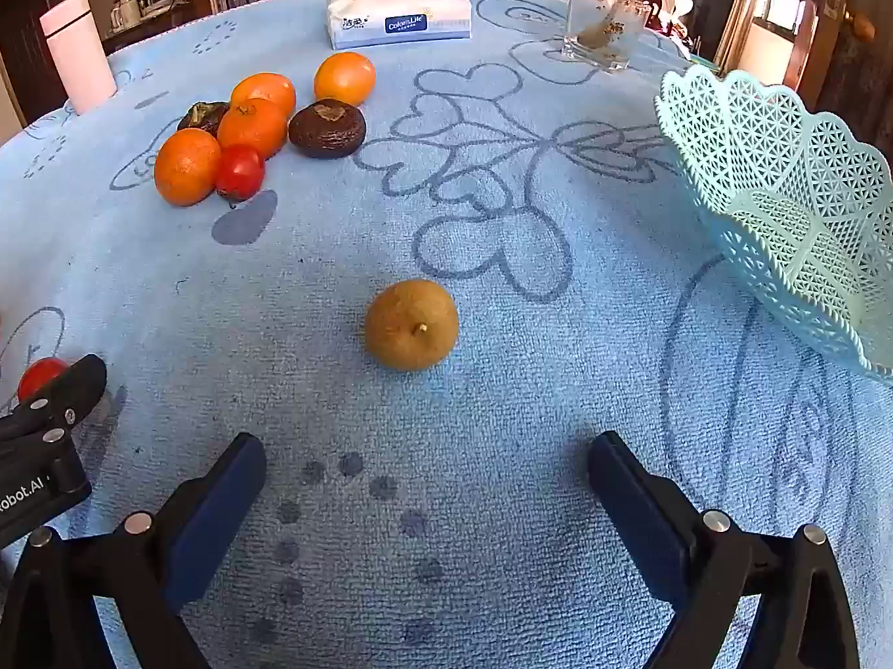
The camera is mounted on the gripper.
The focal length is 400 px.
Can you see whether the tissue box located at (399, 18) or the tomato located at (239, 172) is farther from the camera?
tissue box
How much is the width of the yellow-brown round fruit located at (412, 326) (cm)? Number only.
2.7
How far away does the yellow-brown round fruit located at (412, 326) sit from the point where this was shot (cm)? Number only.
10.7
